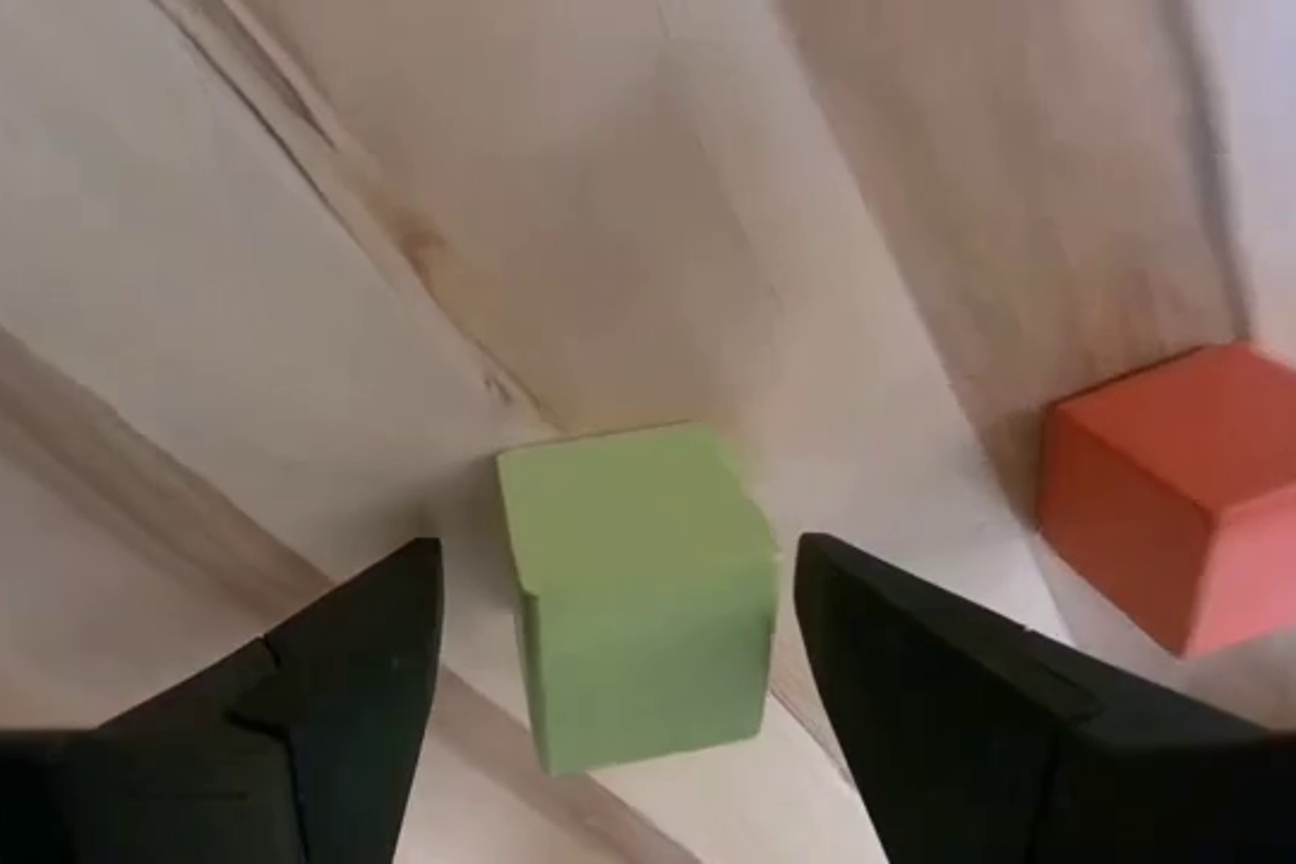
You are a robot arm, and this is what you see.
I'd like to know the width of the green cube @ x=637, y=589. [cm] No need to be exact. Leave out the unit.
3
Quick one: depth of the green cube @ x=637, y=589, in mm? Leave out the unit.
84
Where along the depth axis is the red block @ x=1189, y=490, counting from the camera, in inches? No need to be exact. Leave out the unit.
4
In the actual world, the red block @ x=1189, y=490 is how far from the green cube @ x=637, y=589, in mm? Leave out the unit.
74
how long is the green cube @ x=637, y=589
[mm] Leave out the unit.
41
